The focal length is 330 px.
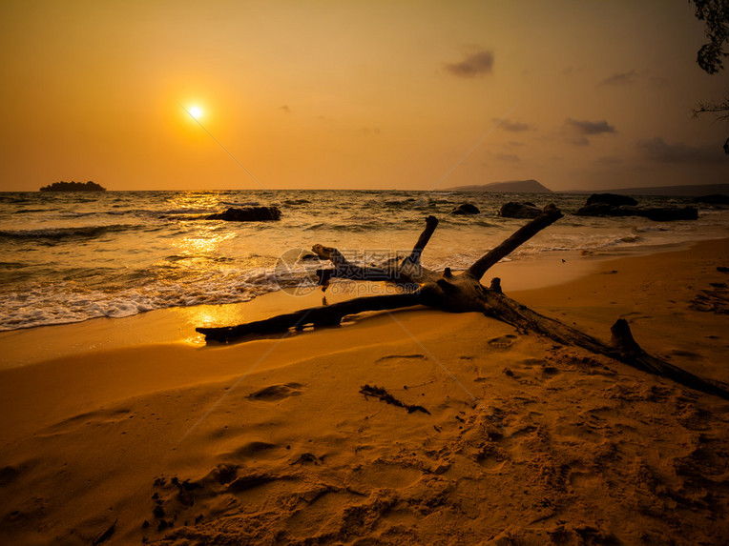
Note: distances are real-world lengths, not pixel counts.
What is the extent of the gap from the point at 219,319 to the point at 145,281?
10.2 feet

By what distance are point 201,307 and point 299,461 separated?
14.2 ft

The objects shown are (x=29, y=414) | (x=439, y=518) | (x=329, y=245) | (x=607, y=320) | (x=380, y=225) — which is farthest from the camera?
(x=380, y=225)

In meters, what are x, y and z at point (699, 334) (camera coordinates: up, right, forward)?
(-0.69, 3.69, 3.80)

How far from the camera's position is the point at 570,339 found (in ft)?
11.4

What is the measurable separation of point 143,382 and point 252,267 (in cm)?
543

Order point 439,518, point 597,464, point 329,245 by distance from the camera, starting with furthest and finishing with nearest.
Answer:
point 329,245
point 597,464
point 439,518

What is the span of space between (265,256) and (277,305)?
14.4ft

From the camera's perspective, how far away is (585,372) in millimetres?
2951

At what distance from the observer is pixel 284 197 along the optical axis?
54.2 meters

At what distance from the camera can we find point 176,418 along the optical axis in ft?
7.61

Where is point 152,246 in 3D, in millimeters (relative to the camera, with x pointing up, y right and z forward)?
(947, -7557, 11134)

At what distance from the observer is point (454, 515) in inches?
63.8

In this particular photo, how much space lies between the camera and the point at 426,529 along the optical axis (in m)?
1.54

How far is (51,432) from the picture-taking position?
2.21m

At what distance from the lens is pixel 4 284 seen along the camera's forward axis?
6246 millimetres

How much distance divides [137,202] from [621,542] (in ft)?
156

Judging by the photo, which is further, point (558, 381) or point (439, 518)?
point (558, 381)

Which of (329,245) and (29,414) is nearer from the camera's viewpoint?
(29,414)

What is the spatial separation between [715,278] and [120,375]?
31.0ft

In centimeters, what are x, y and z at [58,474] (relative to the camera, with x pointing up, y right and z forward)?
(-122, -186, 187)

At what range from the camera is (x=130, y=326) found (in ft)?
15.0

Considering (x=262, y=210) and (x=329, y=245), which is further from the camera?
(x=262, y=210)
